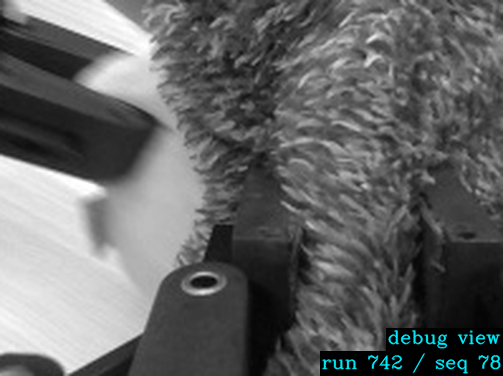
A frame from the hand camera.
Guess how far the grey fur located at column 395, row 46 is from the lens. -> 8.1 cm
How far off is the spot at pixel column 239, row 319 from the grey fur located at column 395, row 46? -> 4.6 cm
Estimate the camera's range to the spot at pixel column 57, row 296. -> 23.9 cm
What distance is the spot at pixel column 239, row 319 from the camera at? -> 6.4 cm
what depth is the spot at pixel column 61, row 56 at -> 14.0 cm
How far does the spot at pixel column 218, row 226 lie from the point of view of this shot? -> 9.0 cm
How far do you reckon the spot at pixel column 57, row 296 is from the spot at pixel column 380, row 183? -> 19.3 cm
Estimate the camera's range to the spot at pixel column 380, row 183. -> 8.0 cm
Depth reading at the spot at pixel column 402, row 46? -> 8.2 cm
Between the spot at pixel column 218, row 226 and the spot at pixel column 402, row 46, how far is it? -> 4.0 cm
